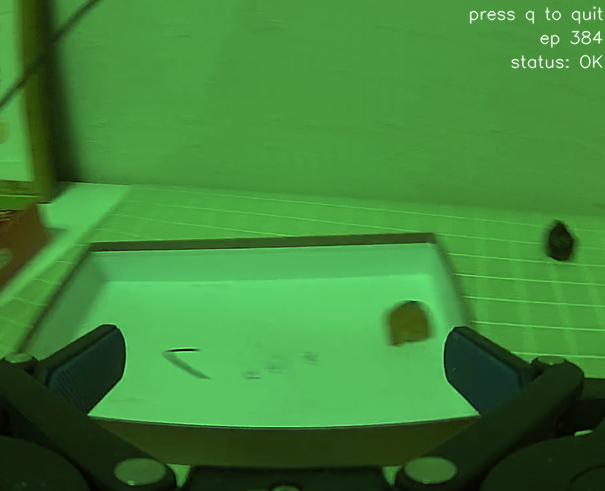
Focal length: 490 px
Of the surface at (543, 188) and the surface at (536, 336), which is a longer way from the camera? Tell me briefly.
Farther: the surface at (543, 188)
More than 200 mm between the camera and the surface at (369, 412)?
yep
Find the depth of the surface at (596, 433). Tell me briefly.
About 65 mm.
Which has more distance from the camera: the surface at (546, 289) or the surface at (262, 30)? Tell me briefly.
I'd go with the surface at (262, 30).
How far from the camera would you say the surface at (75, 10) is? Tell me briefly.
The surface at (75, 10) sits about 579 mm away.
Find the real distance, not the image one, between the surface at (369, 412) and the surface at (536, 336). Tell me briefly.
They're about 160 mm apart.
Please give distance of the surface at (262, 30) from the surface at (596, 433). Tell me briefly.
It comes to 563 mm.
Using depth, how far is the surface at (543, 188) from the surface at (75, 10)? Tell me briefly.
Estimated: 666 mm.
